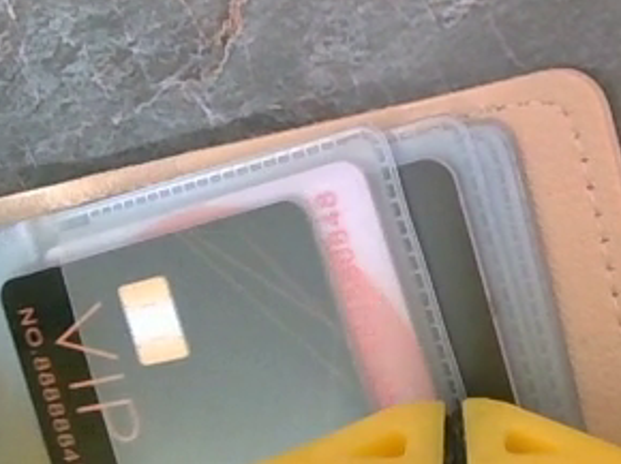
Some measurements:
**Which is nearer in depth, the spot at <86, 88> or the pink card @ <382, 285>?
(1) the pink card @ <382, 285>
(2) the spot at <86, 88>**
(1)

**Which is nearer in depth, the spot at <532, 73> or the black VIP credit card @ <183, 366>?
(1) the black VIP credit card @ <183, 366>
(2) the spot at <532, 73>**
(2)

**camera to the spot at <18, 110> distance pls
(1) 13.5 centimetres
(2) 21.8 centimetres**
(1)

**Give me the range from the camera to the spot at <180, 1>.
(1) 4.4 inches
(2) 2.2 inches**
(1)

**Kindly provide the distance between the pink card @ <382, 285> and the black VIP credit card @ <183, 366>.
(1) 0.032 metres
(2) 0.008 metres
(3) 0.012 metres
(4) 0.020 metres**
(1)

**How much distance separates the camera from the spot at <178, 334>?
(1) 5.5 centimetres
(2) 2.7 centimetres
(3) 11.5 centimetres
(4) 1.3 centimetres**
(3)

